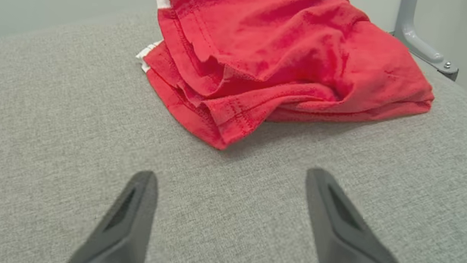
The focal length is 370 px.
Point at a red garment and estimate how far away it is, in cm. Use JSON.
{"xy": [273, 52], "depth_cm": 23.6}
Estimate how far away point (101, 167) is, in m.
0.23
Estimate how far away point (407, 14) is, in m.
0.94
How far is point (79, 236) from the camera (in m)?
0.19
